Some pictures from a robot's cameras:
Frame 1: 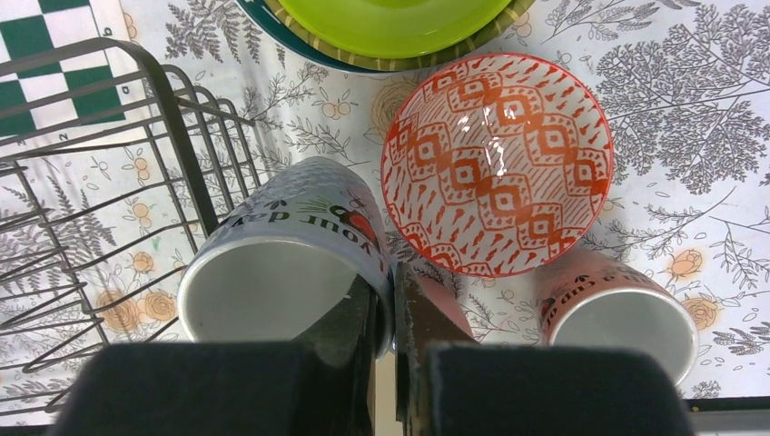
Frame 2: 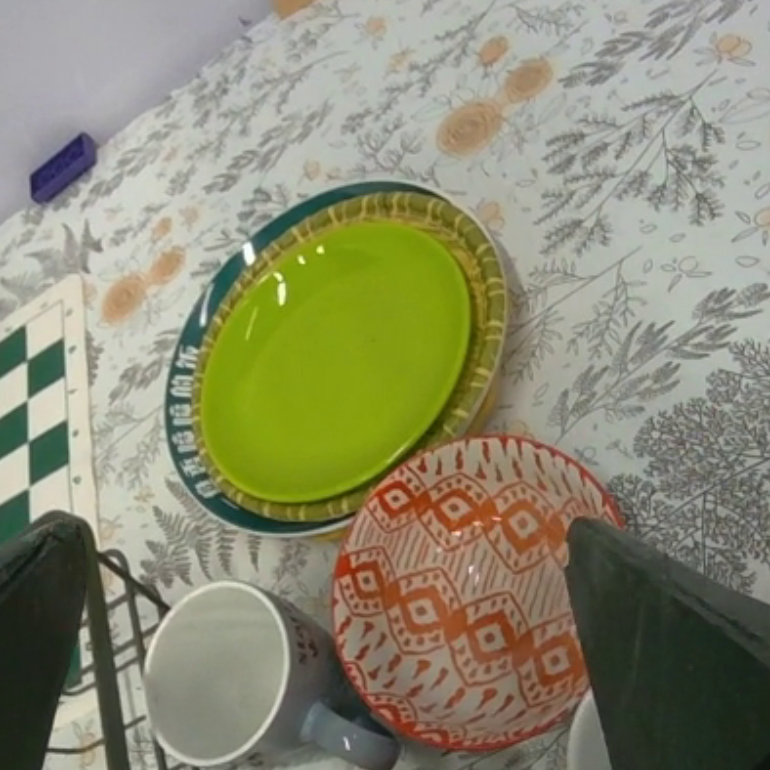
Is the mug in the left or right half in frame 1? Right
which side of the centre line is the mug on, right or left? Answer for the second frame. Left
